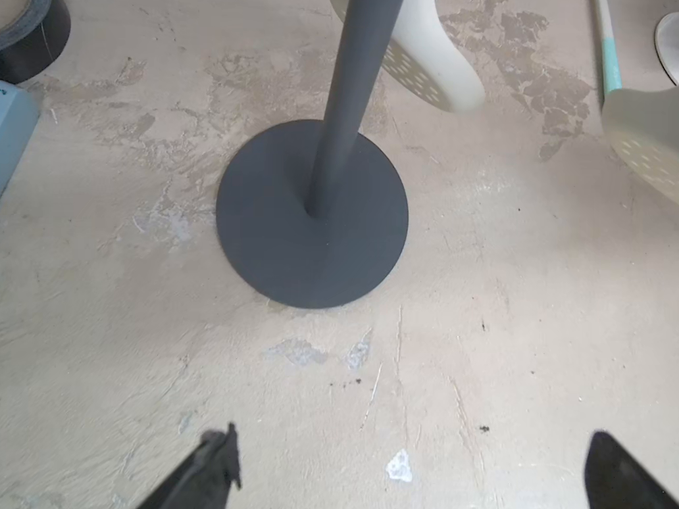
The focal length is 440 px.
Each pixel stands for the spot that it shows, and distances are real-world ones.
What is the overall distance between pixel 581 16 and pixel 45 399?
0.552 m

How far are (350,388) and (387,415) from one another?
0.098ft

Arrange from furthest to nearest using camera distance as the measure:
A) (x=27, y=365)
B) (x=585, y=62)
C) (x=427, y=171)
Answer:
1. (x=585, y=62)
2. (x=427, y=171)
3. (x=27, y=365)

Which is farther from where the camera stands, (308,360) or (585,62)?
(585,62)

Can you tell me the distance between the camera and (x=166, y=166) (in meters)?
0.325

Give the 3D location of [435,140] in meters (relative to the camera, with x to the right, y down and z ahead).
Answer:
(0.082, -0.092, 0.361)

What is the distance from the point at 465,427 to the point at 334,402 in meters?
0.091

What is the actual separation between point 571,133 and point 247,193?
0.980ft

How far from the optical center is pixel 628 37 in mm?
435

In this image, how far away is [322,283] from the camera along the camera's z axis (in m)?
0.313

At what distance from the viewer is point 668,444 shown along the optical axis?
1.046ft

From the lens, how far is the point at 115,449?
0.280 m

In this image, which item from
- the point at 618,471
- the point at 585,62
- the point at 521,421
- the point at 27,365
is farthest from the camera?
the point at 585,62

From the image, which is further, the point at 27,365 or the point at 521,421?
the point at 521,421

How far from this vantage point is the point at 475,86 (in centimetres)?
18.5

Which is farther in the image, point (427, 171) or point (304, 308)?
point (427, 171)

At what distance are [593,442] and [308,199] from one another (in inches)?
9.52

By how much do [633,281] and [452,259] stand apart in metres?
0.170

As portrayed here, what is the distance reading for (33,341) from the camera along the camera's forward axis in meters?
0.289

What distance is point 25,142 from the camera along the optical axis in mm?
310

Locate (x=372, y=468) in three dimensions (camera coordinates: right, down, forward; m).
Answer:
(0.023, 0.123, 0.292)

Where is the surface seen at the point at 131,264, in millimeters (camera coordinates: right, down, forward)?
(-127, 3, 306)

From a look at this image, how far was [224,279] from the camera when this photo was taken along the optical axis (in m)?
0.311
